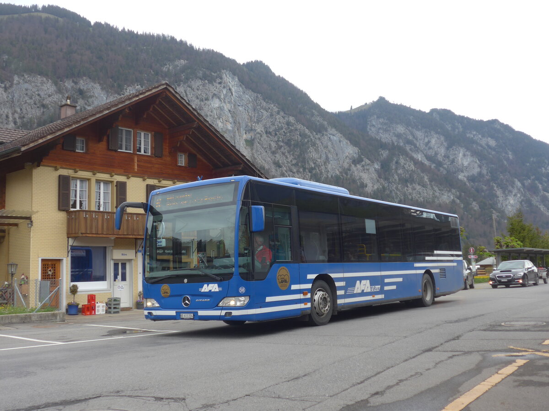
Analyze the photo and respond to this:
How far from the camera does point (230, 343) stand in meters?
10.1

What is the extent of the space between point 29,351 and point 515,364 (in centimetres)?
779

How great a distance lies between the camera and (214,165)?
29.9m

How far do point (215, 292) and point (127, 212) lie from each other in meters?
15.5

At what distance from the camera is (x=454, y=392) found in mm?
5695

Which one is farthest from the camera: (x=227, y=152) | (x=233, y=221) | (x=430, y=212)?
(x=227, y=152)

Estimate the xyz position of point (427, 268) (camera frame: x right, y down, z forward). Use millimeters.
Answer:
(4834, 2001, 17891)

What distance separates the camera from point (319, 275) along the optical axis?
41.5ft

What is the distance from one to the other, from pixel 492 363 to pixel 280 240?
530cm

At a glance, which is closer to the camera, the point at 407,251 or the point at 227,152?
the point at 407,251

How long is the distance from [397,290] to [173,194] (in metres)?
7.34

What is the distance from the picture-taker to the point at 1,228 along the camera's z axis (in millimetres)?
23859

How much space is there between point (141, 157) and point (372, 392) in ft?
73.6

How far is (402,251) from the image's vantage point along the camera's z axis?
16406mm

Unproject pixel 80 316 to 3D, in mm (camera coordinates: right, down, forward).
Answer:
(-7570, 4325, 22078)

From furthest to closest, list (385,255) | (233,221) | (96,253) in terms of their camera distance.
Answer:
1. (96,253)
2. (385,255)
3. (233,221)

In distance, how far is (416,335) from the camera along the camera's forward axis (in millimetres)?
10078

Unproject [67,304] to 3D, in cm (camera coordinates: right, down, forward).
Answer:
(-823, 397, 2258)

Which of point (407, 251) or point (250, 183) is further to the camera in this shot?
point (407, 251)

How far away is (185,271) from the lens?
11039 millimetres

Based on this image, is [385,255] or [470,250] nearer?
[385,255]

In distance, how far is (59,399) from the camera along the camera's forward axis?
5.77m

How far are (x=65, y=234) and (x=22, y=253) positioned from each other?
179 cm
